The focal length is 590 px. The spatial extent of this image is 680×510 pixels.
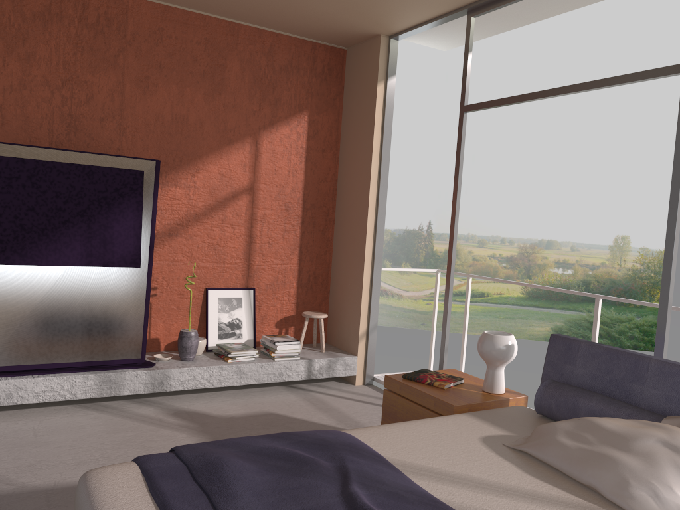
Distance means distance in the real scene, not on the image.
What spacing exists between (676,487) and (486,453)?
689 millimetres

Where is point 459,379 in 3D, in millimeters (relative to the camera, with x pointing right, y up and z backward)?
(711, -743, -3513)

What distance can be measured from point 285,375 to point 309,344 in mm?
745

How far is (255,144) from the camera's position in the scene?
209 inches

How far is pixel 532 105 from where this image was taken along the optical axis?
69.6 feet

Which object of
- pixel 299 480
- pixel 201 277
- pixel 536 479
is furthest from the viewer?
pixel 201 277

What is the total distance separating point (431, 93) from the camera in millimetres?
21712

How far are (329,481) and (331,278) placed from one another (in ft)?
12.7

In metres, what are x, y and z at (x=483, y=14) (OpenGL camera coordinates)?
(1.06, 1.78, -4.36)

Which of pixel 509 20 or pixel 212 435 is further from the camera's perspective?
pixel 509 20

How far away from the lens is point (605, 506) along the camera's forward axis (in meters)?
2.02

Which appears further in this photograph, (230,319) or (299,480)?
(230,319)

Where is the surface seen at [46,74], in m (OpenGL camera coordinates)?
(-2.20, 1.35, -4.41)

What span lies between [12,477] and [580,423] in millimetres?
2861

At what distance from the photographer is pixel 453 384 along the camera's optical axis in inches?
136

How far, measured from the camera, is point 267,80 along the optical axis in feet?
17.4

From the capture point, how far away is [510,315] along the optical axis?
71.0 feet

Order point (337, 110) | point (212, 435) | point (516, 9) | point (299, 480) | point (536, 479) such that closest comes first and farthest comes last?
point (299, 480) → point (536, 479) → point (212, 435) → point (516, 9) → point (337, 110)

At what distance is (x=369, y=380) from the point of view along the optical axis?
5418 mm

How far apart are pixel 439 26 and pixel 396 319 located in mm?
17925

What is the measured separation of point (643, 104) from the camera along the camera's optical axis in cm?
2064

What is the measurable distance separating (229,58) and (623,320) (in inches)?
781

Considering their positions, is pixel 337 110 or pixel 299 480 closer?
pixel 299 480
